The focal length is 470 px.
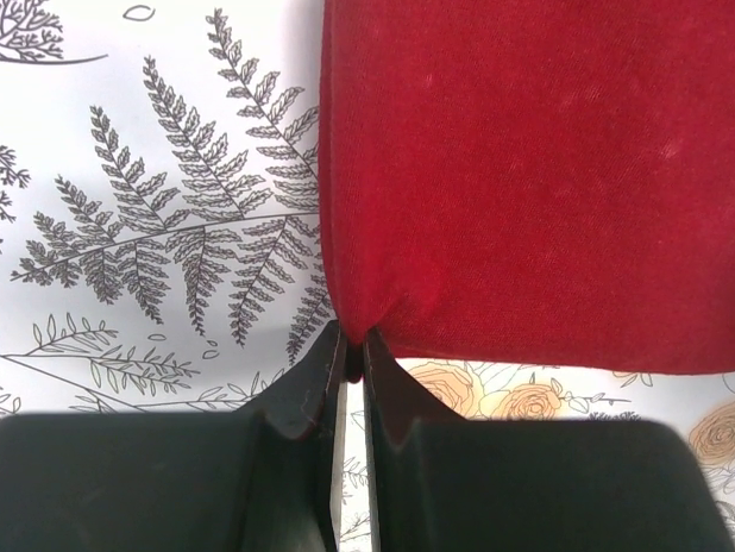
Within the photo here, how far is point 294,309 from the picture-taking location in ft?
0.475

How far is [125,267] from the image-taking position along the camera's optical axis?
129 millimetres

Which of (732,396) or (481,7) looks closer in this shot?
(481,7)

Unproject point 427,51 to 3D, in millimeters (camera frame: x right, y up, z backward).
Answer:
(14, 53, -111)

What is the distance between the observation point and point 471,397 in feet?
0.572

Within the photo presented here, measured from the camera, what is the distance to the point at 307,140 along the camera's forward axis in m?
0.123

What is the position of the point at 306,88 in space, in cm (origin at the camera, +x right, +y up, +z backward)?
(-1.6, 4.7, -11.8)

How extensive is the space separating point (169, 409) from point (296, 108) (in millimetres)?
109

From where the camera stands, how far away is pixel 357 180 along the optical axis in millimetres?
119

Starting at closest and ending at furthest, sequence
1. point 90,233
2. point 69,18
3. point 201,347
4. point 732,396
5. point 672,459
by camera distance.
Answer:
point 672,459
point 69,18
point 90,233
point 201,347
point 732,396

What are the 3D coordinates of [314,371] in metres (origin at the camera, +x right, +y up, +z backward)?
(-0.011, -0.021, -0.100)

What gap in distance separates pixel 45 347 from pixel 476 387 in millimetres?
142

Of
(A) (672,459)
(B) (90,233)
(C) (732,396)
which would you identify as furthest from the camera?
(C) (732,396)

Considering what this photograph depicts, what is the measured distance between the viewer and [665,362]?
16.8 cm

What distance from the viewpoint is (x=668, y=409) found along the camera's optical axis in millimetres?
197

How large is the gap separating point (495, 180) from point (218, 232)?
0.078m

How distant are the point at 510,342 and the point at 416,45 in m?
0.094

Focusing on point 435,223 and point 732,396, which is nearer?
point 435,223

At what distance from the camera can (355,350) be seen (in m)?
0.137

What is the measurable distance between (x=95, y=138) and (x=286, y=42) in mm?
53

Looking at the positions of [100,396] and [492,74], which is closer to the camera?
[492,74]

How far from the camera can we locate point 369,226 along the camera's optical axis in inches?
4.89
